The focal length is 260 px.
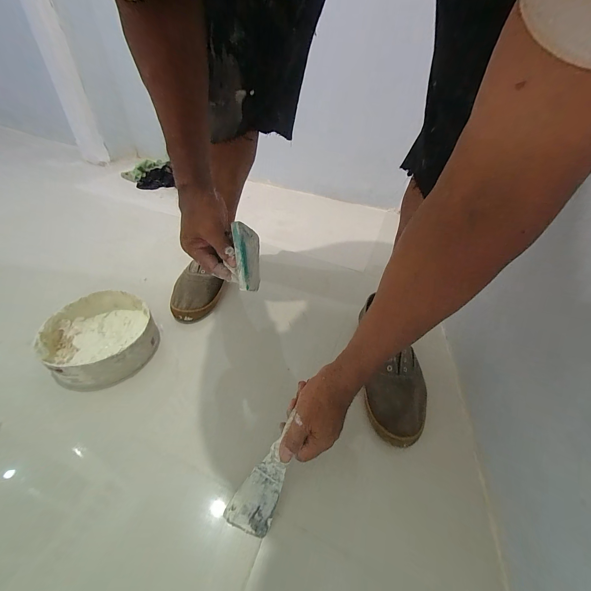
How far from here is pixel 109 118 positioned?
1.233 metres

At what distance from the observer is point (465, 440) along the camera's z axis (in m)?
0.451

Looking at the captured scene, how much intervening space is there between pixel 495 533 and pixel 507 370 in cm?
22.0

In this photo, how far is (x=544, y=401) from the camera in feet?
1.121

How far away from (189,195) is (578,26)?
37.6 centimetres

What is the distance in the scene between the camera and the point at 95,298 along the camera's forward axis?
543 millimetres

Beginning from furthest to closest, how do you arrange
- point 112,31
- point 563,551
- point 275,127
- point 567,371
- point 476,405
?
point 112,31, point 275,127, point 476,405, point 567,371, point 563,551

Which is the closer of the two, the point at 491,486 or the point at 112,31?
the point at 491,486

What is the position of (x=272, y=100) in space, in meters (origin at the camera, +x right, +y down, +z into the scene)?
(-0.038, -0.331, 0.445)

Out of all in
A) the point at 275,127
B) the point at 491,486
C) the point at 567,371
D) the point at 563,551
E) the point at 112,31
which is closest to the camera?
the point at 563,551

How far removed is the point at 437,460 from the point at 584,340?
0.981 ft

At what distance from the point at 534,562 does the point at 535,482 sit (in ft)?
0.264

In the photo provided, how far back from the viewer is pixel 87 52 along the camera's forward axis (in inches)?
42.71

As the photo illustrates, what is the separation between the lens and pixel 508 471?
36.5cm

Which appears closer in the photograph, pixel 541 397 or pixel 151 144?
pixel 541 397

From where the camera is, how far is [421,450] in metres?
0.489

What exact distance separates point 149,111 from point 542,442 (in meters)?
1.835

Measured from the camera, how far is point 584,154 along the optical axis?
0.554ft

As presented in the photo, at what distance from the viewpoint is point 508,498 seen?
352mm

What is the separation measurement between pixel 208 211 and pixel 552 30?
1.180 feet

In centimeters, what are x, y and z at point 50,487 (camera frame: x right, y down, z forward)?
(-47.9, 37.5, 51.4)

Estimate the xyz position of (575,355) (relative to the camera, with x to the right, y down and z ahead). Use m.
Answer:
(0.334, 0.071, 0.314)

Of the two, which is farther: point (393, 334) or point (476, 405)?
point (476, 405)
